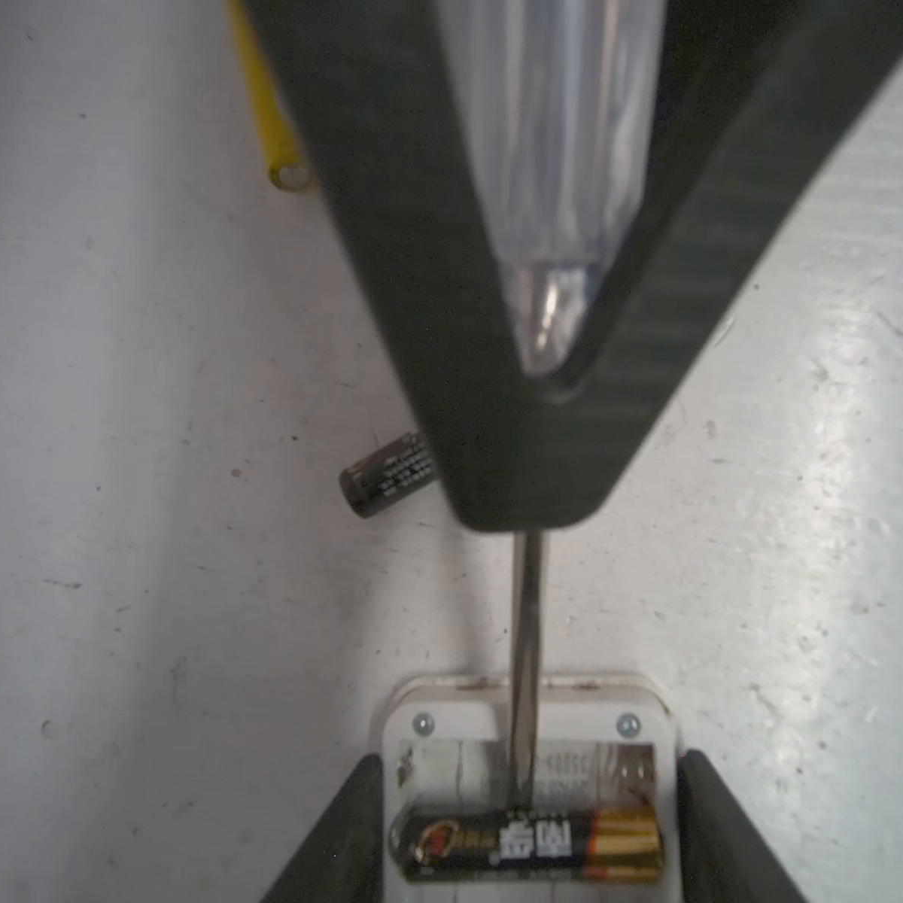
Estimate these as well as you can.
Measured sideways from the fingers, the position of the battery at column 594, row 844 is 14 millimeters to the right.
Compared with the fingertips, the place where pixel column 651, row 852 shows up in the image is lower.
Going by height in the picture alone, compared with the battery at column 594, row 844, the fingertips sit higher.
